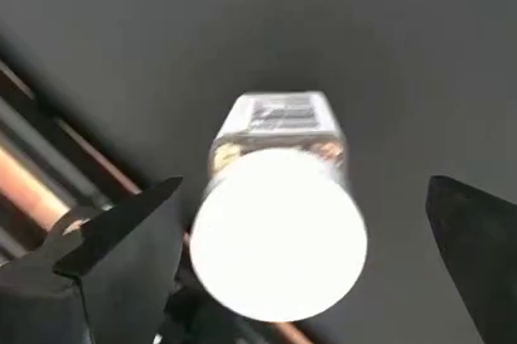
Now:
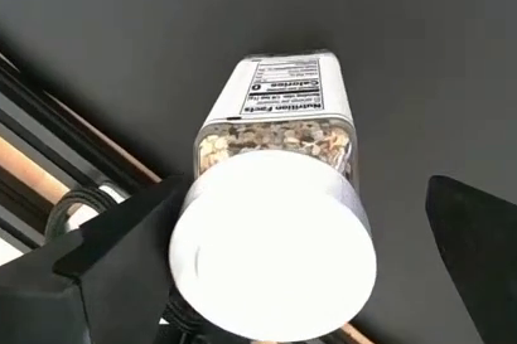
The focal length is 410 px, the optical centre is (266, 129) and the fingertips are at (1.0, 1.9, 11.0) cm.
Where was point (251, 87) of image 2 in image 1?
[254, 113]
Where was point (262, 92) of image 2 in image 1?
[264, 117]
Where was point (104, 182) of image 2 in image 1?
[103, 203]
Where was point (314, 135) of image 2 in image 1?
[312, 146]
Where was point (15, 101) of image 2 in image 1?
[28, 123]
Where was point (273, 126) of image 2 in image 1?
[277, 139]
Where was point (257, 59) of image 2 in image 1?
[256, 95]
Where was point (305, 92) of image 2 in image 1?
[301, 117]
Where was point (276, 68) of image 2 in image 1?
[274, 101]
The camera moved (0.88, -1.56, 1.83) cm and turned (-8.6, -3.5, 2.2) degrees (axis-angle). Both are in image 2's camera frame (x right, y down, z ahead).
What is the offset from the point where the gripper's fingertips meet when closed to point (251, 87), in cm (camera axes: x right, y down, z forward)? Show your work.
Match in image 1: (254, 113)
Lens distortion: small
Corrected for the turn = (254, 113) rotated by (8.6, 3.5, -2.2) degrees = (277, 51)
Parallax in y = 51 - 87 = -36 px
Pixels from centre = 51 - 129 = -78 px
Depth = (focal length * move down - pixels from centre * move ahead) / parallax = (410 * (-1.56) - (-78) * 1.83) / (-36) = (-639.6 - (-142.74)) / (-36) = -496.86 / (-36) = 13.8 cm
Right of the camera = (x - centre x) * depth / focal length = (251 - 266) * 13.8 / 410 = -0.5 cm
Down from the camera = (y - centre y) * depth / focal length = (87 - 129) * 13.8 / 410 = -1.4 cm
From the fingertips = (right, down, depth) - fingertips = (-0.5, -1.4, 13.8) - (1.0, 1.9, 11.0) = (-1.5, -3.3, 2.8) cm
Between the fingers? no
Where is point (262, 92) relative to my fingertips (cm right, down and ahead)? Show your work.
Match in image 1: (264, 117)
Lens distortion: small
Corrected for the turn = (264, 117) rotated by (8.6, 3.5, -2.2) degrees = (288, 54)
Parallax in y = 54 - 92 = -38 px
Pixels from centre = 54 - 129 = -75 px
Depth = (focal length * move down - pixels from centre * move ahead) / parallax = (410 * (-1.56) - (-75) * 1.83) / (-38) = (-639.6 - (-137.25)) / (-38) = -502.35 / (-38) = 13.2 cm
Right of the camera = (x - centre x) * depth / focal length = (262 - 266) * 13.2 / 410 = -0.1 cm
Down from the camera = (y - centre y) * depth / focal length = (92 - 129) * 13.2 / 410 = -1.2 cm
From the fingertips = (right, down, depth) - fingertips = (-0.1, -1.2, 13.2) - (1.0, 1.9, 11.0) = (-1.1, -3.1, 2.2) cm
Between the fingers? no
